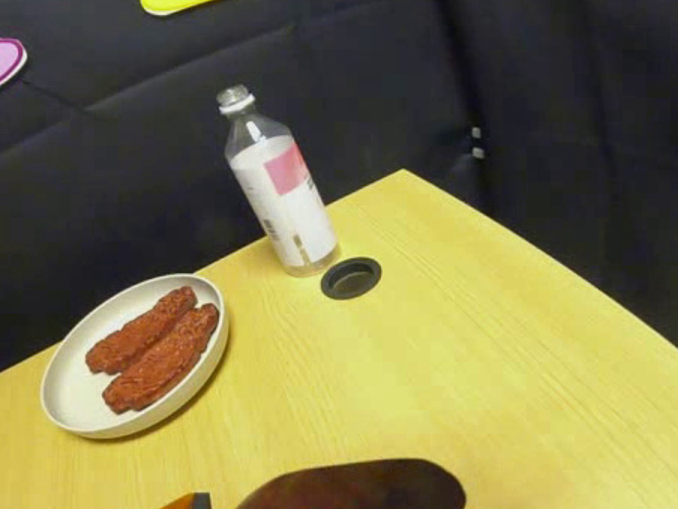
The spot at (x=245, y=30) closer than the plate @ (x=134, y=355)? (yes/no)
No.
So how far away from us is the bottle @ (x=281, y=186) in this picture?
41.1 cm.
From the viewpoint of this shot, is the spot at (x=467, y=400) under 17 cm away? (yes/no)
No.
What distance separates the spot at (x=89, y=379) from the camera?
42.3 cm.
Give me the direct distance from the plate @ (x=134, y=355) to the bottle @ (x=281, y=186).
22.9 cm.
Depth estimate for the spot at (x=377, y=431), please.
28.8 cm.
